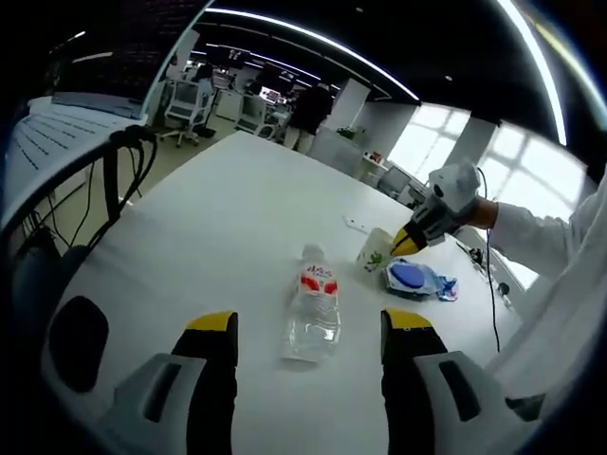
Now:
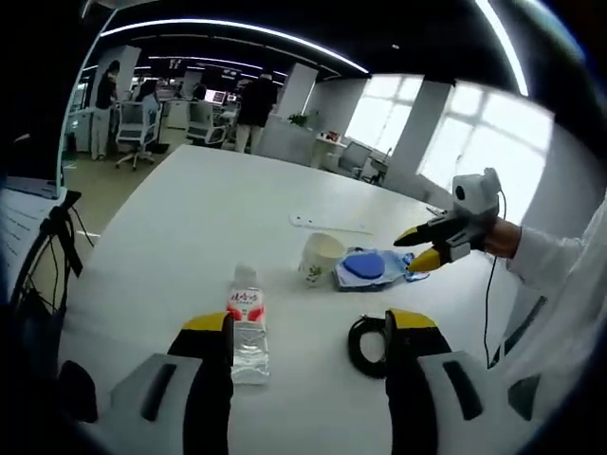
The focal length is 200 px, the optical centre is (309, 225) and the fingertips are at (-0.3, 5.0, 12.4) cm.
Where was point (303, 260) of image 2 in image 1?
[364, 246]
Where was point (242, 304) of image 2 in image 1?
[319, 276]
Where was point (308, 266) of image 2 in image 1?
[369, 253]
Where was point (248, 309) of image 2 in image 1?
[324, 281]
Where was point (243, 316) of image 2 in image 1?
[320, 287]
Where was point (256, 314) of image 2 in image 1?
[332, 287]
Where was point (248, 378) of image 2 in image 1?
[311, 352]
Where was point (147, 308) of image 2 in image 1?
[196, 267]
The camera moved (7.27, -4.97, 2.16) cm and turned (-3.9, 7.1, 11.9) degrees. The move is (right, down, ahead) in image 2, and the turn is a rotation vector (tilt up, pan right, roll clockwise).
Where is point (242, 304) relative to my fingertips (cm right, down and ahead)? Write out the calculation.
In image 1: (319, 276)
Lens distortion: too large to triangulate
Depth ≈ 21.5 cm
Right of the camera ≈ -8.0 cm
Down from the camera ≈ 9.4 cm
Offset = (right, down, depth) - fingertips = (-8.0, 9.4, 21.5) - (-0.3, 5.0, 12.4) = (-7.7, 4.4, 9.1) cm
Between the fingers? no
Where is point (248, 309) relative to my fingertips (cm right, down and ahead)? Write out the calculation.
In image 1: (324, 281)
Lens distortion: too large to triangulate
Depth ≈ 21.3 cm
Right of the camera ≈ -7.3 cm
Down from the camera ≈ 9.9 cm
Offset = (right, down, depth) - fingertips = (-7.3, 9.9, 21.3) - (-0.3, 5.0, 12.4) = (-7.0, 4.9, 8.9) cm
Between the fingers? no
